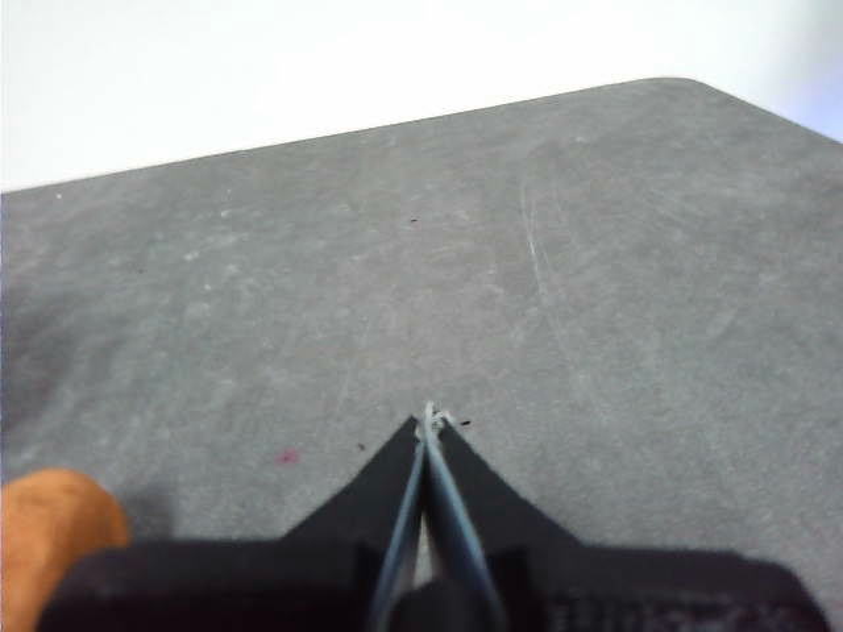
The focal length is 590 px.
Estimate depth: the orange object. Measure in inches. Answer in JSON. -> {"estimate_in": 8.2}
